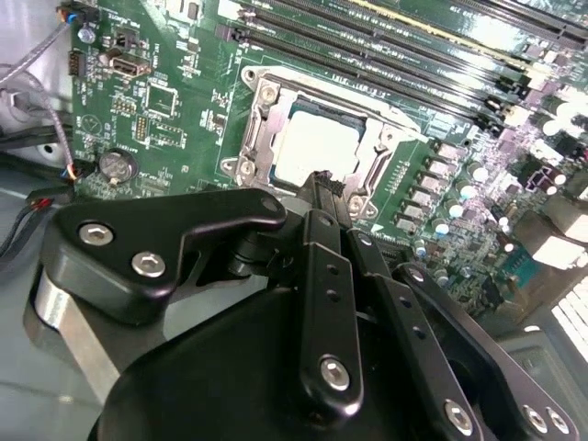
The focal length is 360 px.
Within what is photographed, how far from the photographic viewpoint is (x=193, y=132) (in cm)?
21.4

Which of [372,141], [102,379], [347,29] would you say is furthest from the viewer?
[372,141]

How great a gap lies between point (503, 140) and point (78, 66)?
0.228 metres

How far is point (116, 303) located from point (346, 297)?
0.049m

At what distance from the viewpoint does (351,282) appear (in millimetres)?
91

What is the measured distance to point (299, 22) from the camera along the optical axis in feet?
0.574

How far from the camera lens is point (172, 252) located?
0.078 metres

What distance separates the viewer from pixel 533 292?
23.1 cm

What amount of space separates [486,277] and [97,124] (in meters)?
0.274

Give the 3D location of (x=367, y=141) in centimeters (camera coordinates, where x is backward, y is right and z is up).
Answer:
(-20.2, 4.1, 4.2)

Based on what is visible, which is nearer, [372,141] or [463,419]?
[463,419]

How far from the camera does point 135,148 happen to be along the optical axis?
22.3 cm

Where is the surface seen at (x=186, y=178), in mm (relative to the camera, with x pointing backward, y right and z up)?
(-231, -68, 25)

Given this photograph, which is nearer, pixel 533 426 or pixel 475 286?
pixel 533 426

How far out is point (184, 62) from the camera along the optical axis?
0.193m

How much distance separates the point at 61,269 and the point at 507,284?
263 mm

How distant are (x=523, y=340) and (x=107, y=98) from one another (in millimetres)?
281

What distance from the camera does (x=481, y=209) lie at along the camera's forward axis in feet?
0.741

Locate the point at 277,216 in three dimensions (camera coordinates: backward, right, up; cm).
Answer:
(-11.0, -0.5, 0.1)

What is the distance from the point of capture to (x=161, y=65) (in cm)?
19.5

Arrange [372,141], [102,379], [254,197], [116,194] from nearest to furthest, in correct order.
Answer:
[102,379] → [254,197] → [372,141] → [116,194]

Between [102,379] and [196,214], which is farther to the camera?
[196,214]
